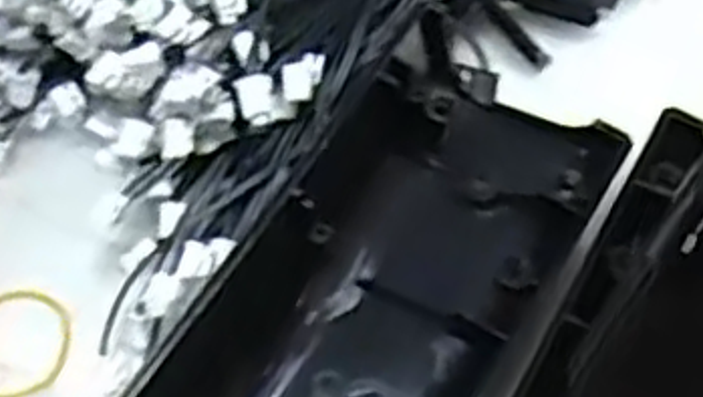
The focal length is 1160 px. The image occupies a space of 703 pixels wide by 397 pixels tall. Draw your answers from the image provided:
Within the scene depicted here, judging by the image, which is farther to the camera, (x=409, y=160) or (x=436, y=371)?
(x=409, y=160)

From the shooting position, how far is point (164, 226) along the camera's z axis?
1.035ft

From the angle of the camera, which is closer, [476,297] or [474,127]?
[476,297]

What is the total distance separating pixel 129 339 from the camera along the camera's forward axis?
0.302 m

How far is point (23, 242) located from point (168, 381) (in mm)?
57

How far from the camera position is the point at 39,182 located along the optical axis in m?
0.332

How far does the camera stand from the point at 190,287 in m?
0.289

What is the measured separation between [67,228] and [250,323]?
0.058 m

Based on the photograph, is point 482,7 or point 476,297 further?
point 482,7

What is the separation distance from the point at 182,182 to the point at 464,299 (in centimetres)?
8.2

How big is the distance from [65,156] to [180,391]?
0.253ft

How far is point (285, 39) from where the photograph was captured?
31.3 centimetres

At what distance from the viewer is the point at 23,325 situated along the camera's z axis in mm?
310

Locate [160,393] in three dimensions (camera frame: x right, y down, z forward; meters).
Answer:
(-0.051, 0.052, 0.311)

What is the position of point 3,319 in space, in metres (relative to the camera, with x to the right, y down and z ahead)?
(-0.092, 0.032, 0.311)

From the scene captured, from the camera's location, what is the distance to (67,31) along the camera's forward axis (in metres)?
0.315

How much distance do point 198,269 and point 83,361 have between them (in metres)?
0.042

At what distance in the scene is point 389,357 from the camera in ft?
0.970

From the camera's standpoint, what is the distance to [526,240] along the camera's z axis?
301 millimetres

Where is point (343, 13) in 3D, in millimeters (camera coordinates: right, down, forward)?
(-2, -52, 321)
